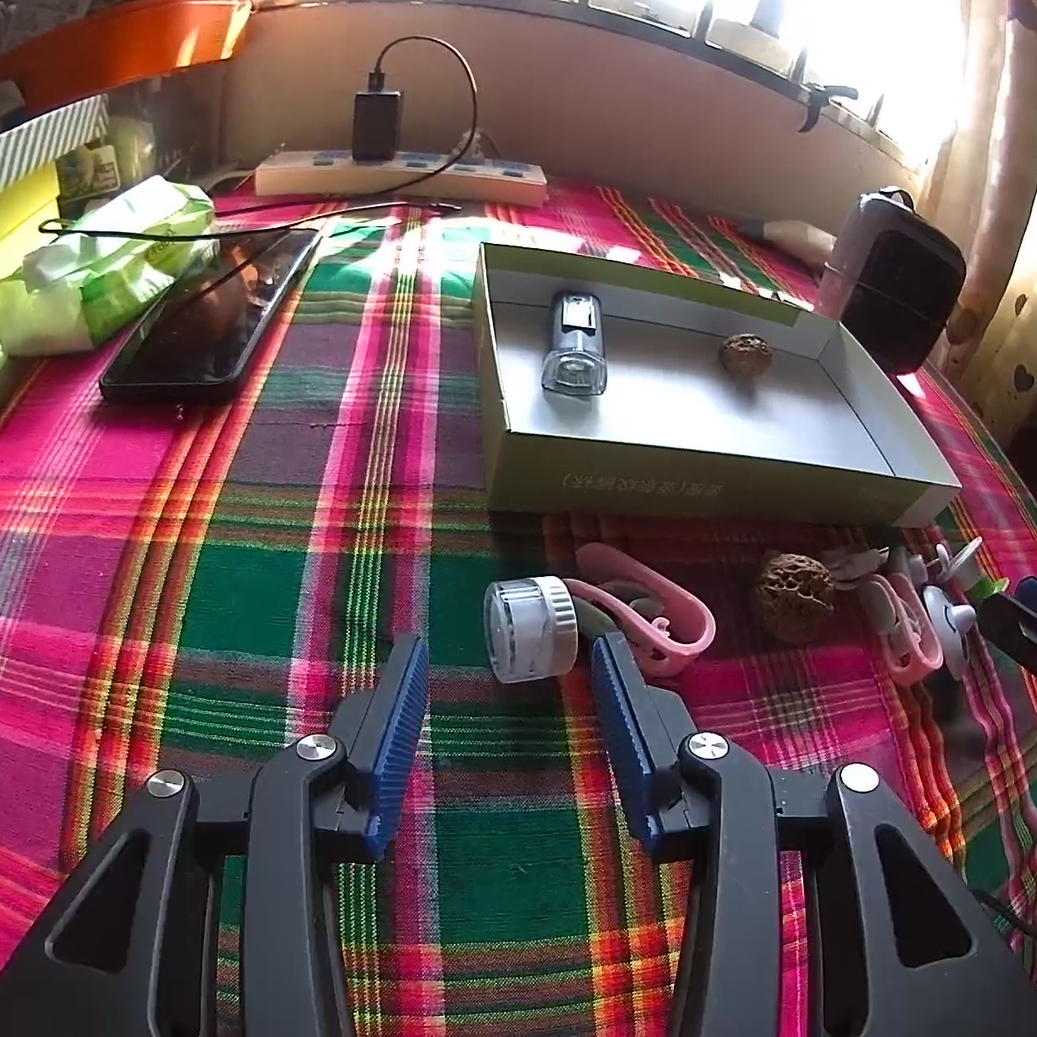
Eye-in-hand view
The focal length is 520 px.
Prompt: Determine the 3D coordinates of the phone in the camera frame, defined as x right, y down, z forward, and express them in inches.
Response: (-5.5, -2.8, 7.4)

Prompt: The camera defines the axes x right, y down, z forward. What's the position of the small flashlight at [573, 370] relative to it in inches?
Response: (1.0, -2.4, 8.2)

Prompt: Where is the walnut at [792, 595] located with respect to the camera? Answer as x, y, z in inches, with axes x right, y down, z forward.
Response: (3.6, 1.0, 5.8)

